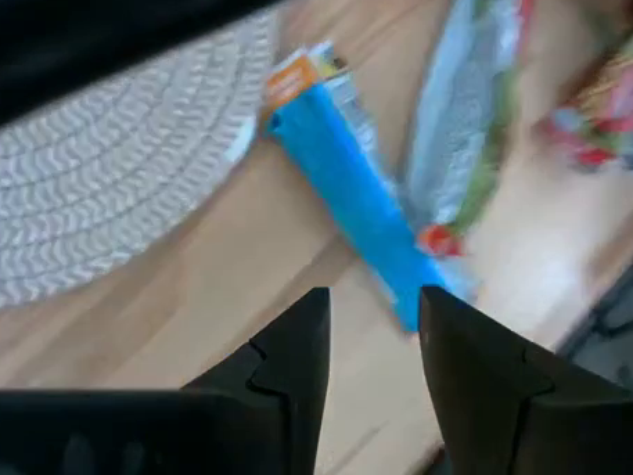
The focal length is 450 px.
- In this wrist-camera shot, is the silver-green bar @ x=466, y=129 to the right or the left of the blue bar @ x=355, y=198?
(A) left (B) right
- (B)
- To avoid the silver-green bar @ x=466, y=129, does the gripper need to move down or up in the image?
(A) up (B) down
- (B)
